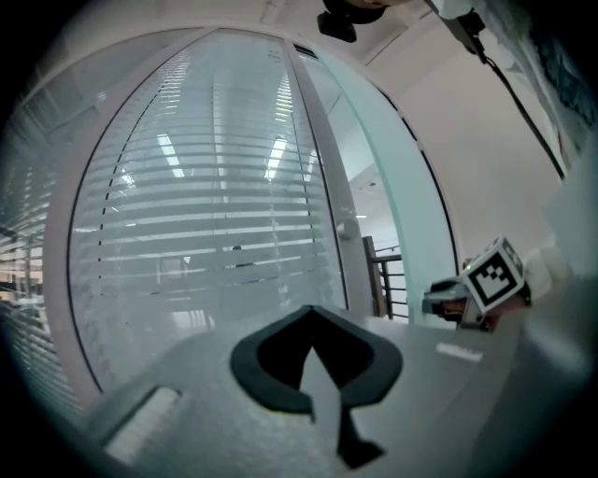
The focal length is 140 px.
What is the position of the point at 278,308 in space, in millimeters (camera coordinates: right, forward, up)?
(-31, 159, -89)

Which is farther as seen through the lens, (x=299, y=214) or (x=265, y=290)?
(x=299, y=214)

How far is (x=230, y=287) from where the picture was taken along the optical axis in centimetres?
14.2

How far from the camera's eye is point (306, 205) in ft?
0.66

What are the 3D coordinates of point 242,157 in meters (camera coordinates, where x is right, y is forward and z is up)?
(-0.088, 0.176, 0.112)

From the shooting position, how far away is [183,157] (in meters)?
0.14

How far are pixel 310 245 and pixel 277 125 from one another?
220 mm

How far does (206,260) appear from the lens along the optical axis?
137 millimetres

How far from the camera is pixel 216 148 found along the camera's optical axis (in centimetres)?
16.3

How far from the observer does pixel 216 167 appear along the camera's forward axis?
15.8 centimetres

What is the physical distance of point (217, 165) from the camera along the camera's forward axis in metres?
0.16

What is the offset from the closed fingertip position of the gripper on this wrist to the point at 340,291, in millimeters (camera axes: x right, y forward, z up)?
(45, 83, -29)

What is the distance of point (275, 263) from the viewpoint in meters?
0.17

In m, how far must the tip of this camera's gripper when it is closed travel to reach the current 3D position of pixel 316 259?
0.08

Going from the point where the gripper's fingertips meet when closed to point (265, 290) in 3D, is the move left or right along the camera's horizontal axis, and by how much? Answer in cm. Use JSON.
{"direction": "left", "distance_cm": 5.3}

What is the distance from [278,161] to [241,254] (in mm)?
147

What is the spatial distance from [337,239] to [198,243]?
183 millimetres

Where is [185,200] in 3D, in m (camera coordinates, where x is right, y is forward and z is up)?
(-0.140, 0.135, 0.042)

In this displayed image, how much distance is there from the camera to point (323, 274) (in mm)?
190

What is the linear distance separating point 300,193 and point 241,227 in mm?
97

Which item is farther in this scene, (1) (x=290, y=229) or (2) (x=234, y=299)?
(1) (x=290, y=229)

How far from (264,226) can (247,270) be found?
5.7 centimetres

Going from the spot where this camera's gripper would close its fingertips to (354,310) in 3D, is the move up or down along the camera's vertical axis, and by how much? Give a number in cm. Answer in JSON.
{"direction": "down", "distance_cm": 6.2}

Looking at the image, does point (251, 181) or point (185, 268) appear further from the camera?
point (251, 181)

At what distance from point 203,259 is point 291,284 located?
107mm
